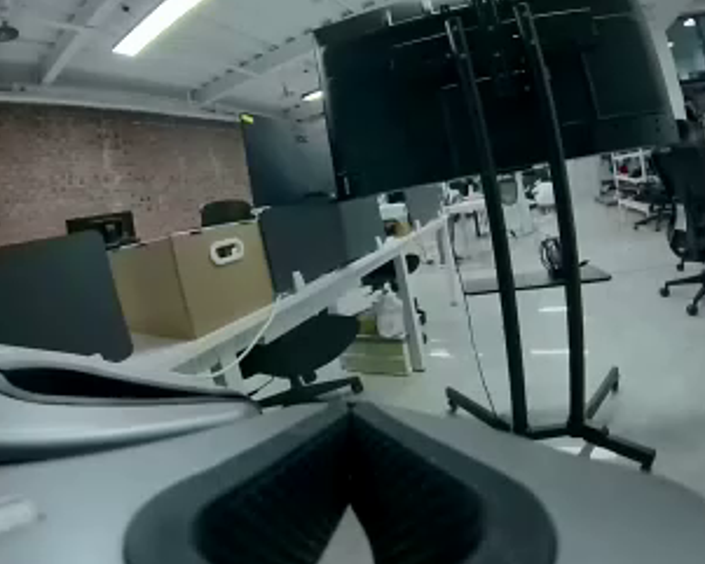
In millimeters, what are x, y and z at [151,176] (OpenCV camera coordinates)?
(-2200, -1099, 3414)

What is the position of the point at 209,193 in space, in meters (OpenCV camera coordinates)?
(-1.777, -1.074, 4.092)

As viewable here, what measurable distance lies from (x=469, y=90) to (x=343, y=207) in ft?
1.953

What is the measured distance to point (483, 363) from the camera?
1.834 m

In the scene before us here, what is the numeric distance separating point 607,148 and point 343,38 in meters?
0.978

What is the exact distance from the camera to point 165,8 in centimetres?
168.9

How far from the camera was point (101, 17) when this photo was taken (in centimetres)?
174.9

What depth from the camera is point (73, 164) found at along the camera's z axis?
2.705 m

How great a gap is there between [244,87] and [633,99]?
3.868 m

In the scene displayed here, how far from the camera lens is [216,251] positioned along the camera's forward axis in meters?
0.758

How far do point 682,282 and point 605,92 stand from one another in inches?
71.41

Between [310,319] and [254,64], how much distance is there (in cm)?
305.7

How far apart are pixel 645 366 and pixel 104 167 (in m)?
4.417

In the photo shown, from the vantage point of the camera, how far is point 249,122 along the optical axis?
1005 millimetres

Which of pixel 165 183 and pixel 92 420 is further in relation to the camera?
pixel 165 183

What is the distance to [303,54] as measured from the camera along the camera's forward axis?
3.010m

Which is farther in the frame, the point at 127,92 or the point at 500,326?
the point at 127,92

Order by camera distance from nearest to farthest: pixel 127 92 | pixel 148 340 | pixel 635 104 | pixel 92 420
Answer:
1. pixel 92 420
2. pixel 148 340
3. pixel 635 104
4. pixel 127 92

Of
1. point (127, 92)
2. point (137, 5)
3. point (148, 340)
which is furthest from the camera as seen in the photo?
point (127, 92)

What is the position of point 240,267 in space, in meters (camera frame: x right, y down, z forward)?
(-0.267, -0.030, 0.819)

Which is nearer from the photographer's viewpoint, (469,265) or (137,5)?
(137,5)

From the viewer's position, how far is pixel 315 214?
1101 mm

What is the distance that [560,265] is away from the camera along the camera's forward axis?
1011 millimetres
